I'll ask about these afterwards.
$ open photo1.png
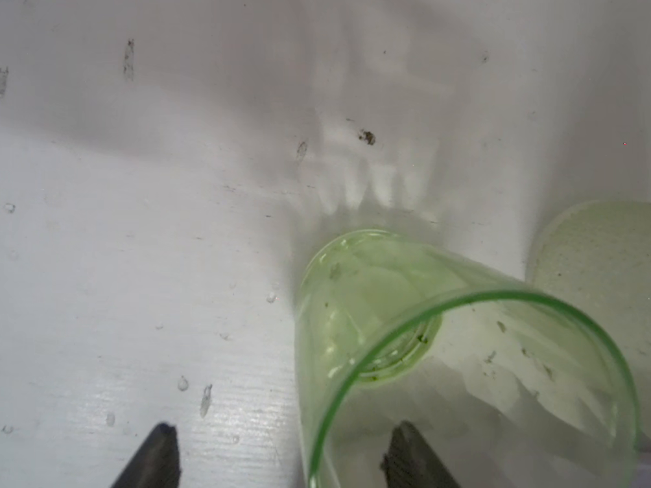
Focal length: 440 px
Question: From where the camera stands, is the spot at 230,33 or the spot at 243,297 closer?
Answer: The spot at 230,33, I think.

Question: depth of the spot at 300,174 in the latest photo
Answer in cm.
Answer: 15.2 cm or so.

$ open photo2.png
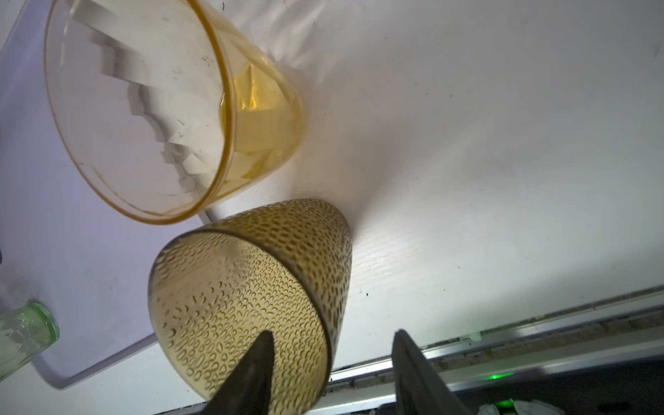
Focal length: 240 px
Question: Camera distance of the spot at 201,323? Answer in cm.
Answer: 11.2 cm from the camera.

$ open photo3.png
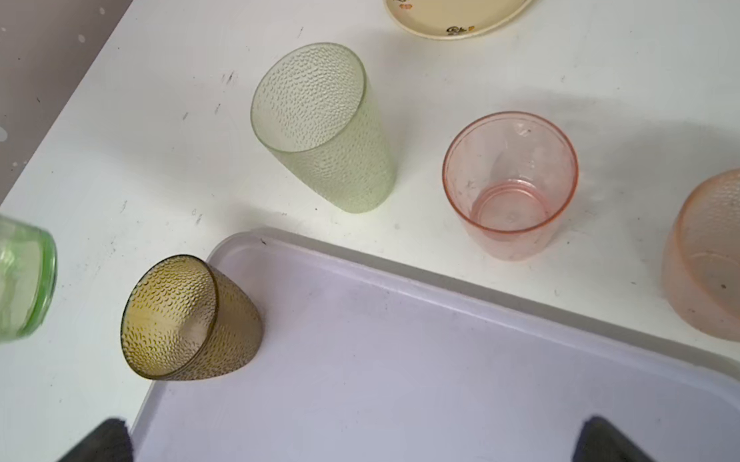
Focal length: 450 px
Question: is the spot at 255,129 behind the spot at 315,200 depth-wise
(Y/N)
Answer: N.

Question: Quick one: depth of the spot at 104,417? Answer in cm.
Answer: It's 37.1 cm away.

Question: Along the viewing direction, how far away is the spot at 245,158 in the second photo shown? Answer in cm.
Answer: I'd estimate 8.9 cm.

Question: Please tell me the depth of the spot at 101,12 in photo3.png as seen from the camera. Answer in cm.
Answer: Maybe 61.3 cm.

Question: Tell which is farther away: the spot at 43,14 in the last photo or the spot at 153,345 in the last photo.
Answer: The spot at 43,14 in the last photo, by depth.

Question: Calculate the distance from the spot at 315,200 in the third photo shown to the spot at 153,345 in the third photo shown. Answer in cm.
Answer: About 15.9 cm.

